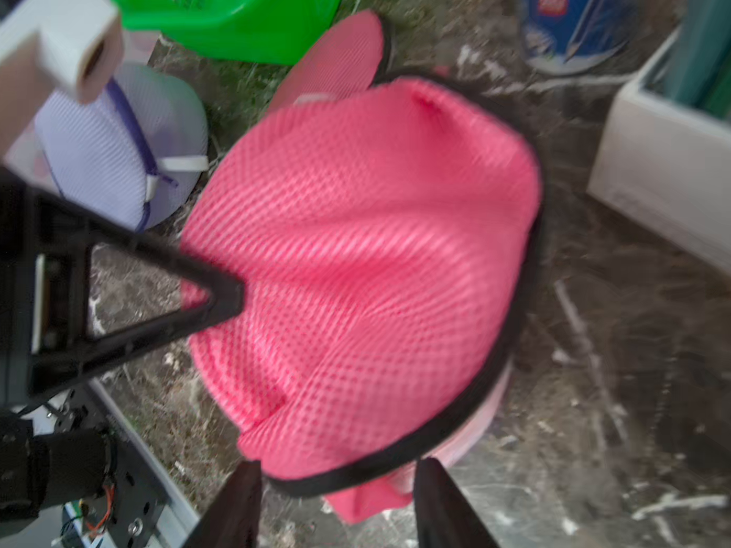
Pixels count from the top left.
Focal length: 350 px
Estimate how far from the lens pixel (x=363, y=395) is. I need it in cm. Return JSON.

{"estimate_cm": 11.4}

Estimate how far from the lens pixel (x=653, y=289) is. I need it in cm. Return JSON.

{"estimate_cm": 20.8}

Estimate how far from the lens pixel (x=536, y=405) is. I need it in cm. Return JSON.

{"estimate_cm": 21.7}

Estimate how far from the lens pixel (x=630, y=383) is. I need it in cm. Return JSON.

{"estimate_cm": 20.3}

Estimate how far from the lens pixel (x=544, y=420) is. I need it in cm. Return JSON.

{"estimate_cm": 21.4}

Estimate how far from the lens pixel (x=239, y=168) is. I need it in cm. Return JSON.

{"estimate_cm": 13.6}

depth of pixel (x=495, y=280)
I need it in cm. Return JSON.

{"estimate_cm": 11.0}

